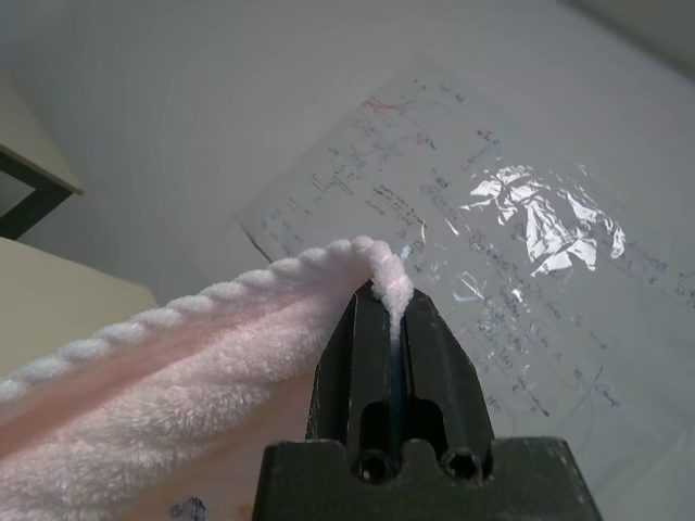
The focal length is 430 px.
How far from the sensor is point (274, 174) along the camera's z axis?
1.51 meters

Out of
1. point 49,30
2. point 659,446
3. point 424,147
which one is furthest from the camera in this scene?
point 49,30

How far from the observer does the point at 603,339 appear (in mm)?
1211

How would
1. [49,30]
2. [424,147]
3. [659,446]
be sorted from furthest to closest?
[49,30]
[424,147]
[659,446]

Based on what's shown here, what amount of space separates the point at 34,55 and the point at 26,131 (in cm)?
85.6

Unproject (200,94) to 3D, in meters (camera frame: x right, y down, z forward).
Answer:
(-0.550, -0.640, 1.636)

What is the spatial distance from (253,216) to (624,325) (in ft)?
3.92

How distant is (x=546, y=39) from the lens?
1.48 metres

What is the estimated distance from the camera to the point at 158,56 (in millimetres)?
1711

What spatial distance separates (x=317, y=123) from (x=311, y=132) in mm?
44

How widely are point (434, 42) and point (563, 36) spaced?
1.444 feet

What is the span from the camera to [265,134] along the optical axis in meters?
1.55

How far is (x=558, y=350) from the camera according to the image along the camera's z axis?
48.08 inches

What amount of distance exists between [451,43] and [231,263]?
1.11m

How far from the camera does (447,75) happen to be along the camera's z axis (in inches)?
58.76

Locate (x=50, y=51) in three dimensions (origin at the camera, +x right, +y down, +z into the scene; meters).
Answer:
(-1.255, -0.897, 1.805)

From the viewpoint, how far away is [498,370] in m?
1.23

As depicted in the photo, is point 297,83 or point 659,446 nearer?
point 659,446

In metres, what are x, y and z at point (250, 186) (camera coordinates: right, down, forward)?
(-0.327, -0.263, 1.508)

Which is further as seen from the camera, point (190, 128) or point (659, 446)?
point (190, 128)

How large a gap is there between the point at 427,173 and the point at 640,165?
653mm

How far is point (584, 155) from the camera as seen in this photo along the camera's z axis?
4.426 feet
